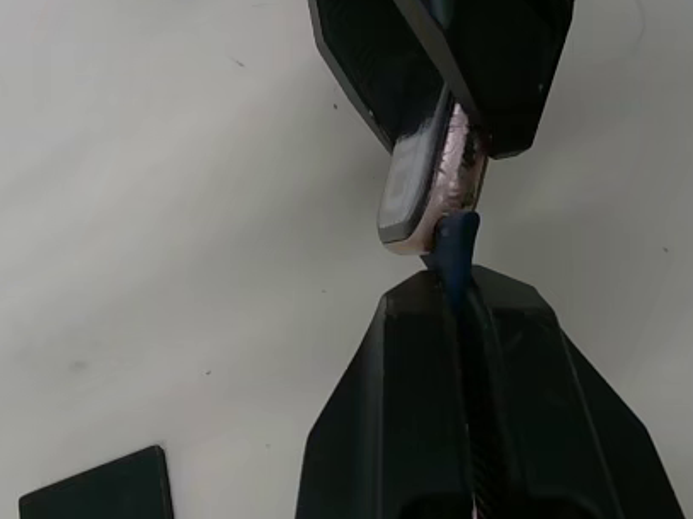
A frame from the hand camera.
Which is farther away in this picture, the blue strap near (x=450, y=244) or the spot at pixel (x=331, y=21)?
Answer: the spot at pixel (x=331, y=21)
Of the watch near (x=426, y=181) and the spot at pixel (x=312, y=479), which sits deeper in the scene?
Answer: the watch near (x=426, y=181)
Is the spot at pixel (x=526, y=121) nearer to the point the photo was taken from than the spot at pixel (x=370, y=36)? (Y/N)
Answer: Y
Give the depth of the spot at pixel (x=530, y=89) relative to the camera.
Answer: 88 mm
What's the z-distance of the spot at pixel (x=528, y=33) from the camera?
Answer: 84 mm
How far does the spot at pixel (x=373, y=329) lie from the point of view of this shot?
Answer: 78 mm
